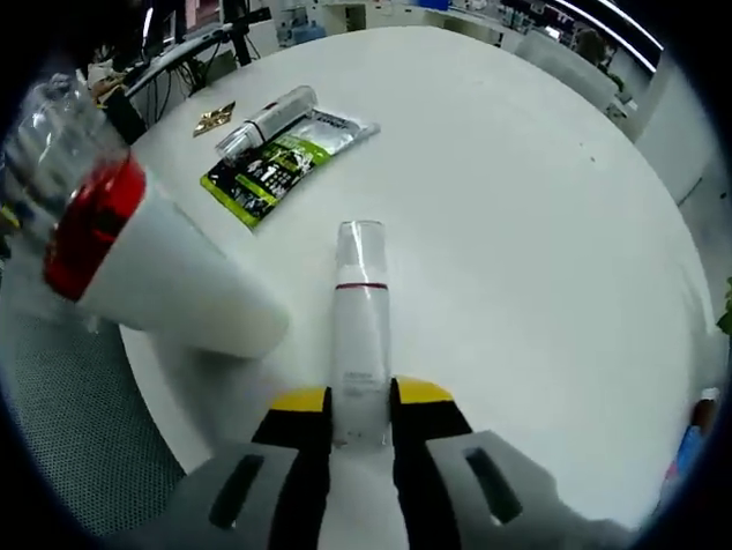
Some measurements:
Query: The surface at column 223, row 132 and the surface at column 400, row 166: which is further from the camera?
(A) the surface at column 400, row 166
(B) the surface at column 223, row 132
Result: B
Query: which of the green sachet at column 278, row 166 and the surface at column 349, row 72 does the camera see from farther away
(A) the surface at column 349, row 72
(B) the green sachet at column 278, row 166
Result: A
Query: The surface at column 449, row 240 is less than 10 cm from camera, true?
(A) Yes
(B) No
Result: B
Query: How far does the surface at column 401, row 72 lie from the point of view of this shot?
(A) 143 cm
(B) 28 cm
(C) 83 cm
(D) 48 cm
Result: B
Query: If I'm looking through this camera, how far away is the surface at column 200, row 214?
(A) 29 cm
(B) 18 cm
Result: B
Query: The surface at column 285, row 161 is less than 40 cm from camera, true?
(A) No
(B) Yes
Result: B
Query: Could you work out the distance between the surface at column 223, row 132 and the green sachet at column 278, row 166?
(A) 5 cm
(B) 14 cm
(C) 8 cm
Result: B
